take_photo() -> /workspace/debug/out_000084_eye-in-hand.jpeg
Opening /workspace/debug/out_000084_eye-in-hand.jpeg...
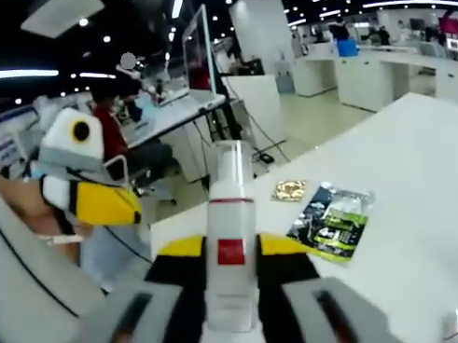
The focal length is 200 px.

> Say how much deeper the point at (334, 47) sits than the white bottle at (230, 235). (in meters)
It's 2.102 metres deeper.
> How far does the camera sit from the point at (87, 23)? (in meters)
It's roughly 1.996 metres from the lens.
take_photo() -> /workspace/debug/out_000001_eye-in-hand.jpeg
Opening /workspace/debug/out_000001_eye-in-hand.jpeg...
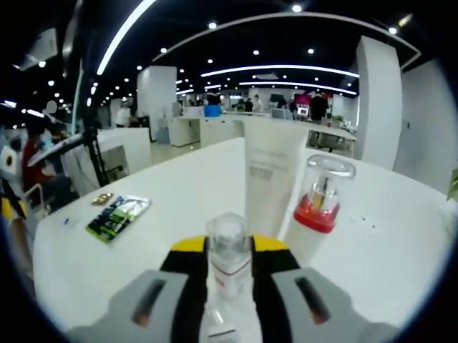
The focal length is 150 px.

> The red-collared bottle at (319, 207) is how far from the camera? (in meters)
Approximately 0.093 metres.
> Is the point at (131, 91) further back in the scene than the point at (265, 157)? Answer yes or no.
yes
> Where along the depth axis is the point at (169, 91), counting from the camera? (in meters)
It's roughly 3.950 metres from the lens.
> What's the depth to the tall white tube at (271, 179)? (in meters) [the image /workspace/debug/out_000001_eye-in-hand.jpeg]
About 0.126 metres.
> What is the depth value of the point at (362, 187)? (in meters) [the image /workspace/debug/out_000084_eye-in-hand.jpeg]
About 0.314 metres.
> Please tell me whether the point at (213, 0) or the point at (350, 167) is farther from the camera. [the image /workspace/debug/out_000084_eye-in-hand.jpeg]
I'd go with the point at (213, 0).
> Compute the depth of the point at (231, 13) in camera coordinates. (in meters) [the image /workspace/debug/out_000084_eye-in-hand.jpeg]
The depth is 3.676 metres.
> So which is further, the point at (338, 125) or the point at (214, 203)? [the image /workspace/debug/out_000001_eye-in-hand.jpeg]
I'd go with the point at (338, 125).
